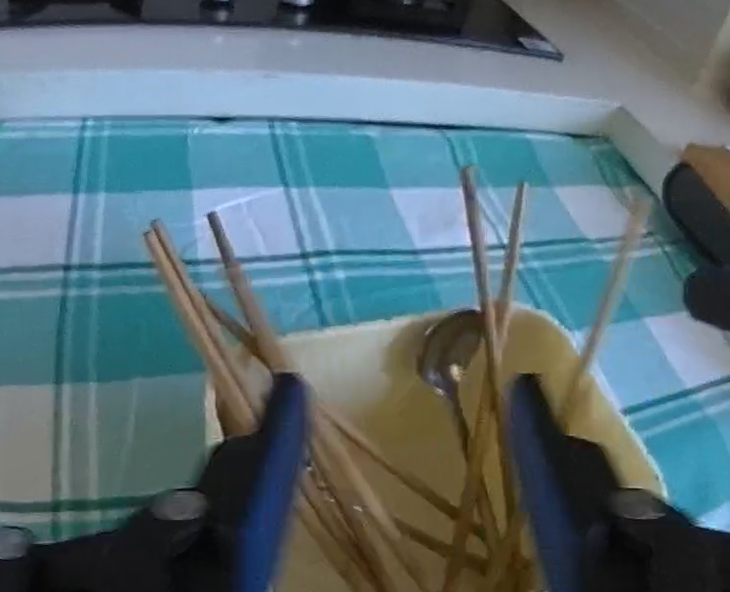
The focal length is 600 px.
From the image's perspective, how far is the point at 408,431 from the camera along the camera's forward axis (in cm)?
27.6

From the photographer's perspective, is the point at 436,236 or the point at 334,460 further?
the point at 436,236

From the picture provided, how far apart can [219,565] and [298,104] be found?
517 mm

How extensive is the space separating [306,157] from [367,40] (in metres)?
0.174

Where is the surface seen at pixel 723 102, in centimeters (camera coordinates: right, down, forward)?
(52.8, -27.6, 74.1)

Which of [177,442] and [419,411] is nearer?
[419,411]

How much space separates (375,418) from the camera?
0.269 metres

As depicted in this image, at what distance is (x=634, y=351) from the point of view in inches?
17.50

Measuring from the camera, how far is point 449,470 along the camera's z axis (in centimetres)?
27.9

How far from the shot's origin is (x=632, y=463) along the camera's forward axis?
0.227 meters

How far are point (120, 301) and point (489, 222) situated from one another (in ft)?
1.023

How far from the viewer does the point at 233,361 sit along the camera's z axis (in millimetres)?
214

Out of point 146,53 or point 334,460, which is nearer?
point 334,460

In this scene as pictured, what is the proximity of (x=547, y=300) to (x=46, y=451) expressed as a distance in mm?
373

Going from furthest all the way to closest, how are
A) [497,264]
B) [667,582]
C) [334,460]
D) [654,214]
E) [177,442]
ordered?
[654,214]
[497,264]
[177,442]
[334,460]
[667,582]

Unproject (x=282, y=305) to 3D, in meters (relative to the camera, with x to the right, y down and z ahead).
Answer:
(-0.056, 0.007, 0.406)

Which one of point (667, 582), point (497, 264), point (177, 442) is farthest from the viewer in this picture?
point (497, 264)

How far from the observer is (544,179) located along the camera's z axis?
0.581 m

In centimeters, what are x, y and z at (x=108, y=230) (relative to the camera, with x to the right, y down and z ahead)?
(-18.9, -4.5, 41.5)

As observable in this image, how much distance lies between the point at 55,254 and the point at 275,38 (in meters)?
0.311

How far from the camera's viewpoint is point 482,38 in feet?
2.161

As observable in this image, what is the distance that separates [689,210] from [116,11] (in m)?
0.619

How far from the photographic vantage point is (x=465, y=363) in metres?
0.263
